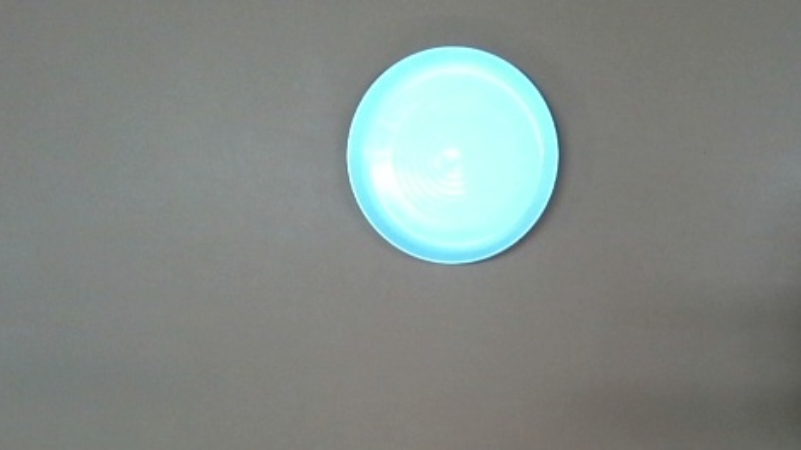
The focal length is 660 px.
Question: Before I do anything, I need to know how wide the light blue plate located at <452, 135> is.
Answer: Just about 0.185 metres.

